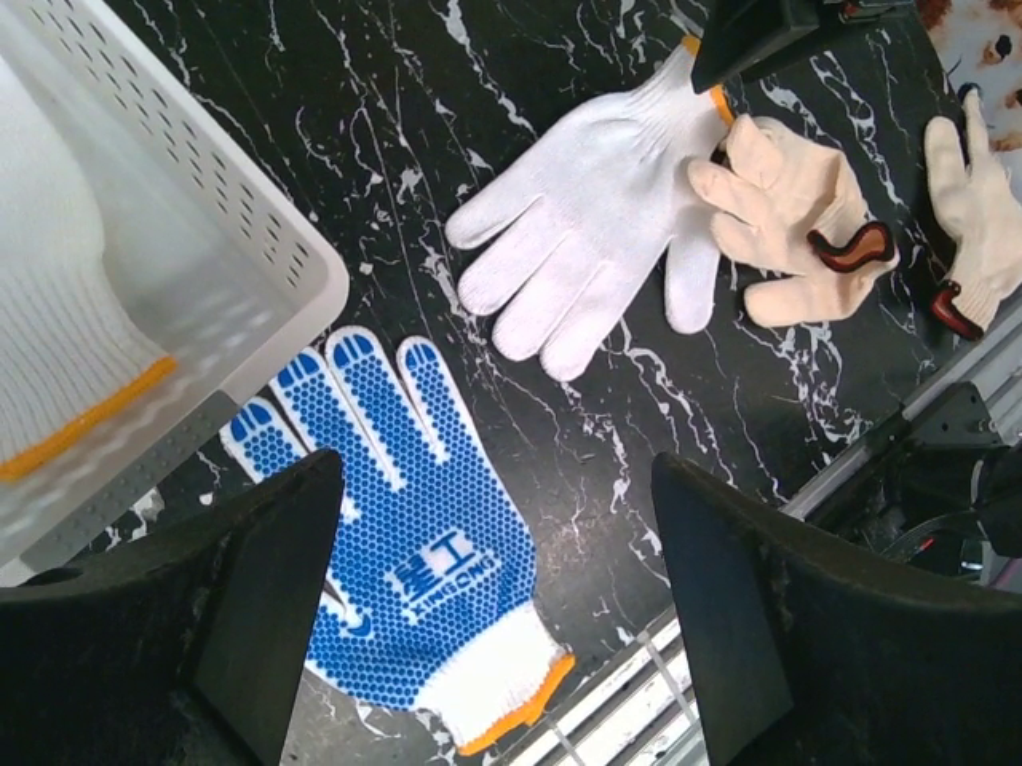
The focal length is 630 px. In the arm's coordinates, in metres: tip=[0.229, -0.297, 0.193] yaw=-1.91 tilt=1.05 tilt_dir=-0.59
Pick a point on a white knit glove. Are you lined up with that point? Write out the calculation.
White knit glove: pixel (75, 366)
Spot straight below the gripper: (363, 467)
Offset right in the image ≈ -0.122 m
Offset up in the image ≈ 0.041 m
Image right, in the arm's axes = (cos(yaw), sin(yaw)) = (cos(-1.91), sin(-1.91)) = (-0.333, -0.943)
Image up, in the arm's axes = (-sin(yaw), cos(yaw)) = (0.943, -0.333)
Move = offset right × image right + offset up × image up = -0.122 × (-0.333, -0.943) + 0.041 × (0.943, -0.333) = (0.079, 0.101) m
New position = tip + move = (0.229, -0.297) + (0.079, 0.101) = (0.308, -0.196) m
Distance to move = √(0.079² + 0.101²) = 0.128 m
Lined up (within 0.02 m)? 0.128 ≥ 0.02, so no
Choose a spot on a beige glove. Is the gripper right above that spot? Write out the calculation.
Beige glove: pixel (786, 192)
Spot straight below the gripper: (363, 467)
Offset right in the image ≈ 0.274 m
Offset up in the image ≈ 0.185 m
Image right, in the arm's axes = (cos(yaw), sin(yaw)) = (cos(-1.91), sin(-1.91)) = (-0.333, -0.943)
Image up, in the arm's axes = (-sin(yaw), cos(yaw)) = (0.943, -0.333)
Move = offset right × image right + offset up × image up = 0.274 × (-0.333, -0.943) + 0.185 × (0.943, -0.333) = (0.083, -0.320) m
New position = tip + move = (0.229, -0.297) + (0.083, -0.320) = (0.312, -0.617) m
Distance to move = √(0.083² + (-0.320)²) = 0.331 m
Lined up (within 0.02 m)? 0.331 ≥ 0.02, so no
